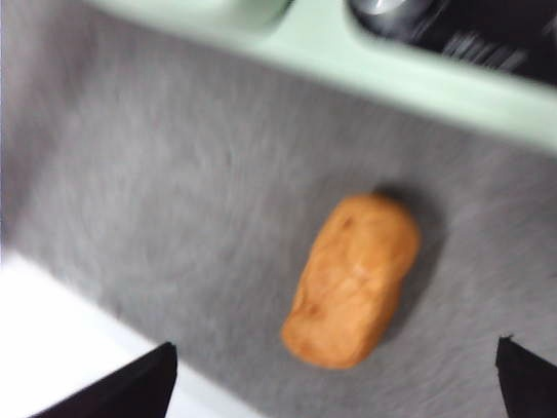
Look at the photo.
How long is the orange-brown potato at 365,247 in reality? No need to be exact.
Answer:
About 0.09 m.
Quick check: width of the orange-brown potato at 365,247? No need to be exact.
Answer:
About 0.05 m.
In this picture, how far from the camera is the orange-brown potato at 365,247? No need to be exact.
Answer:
About 0.21 m.
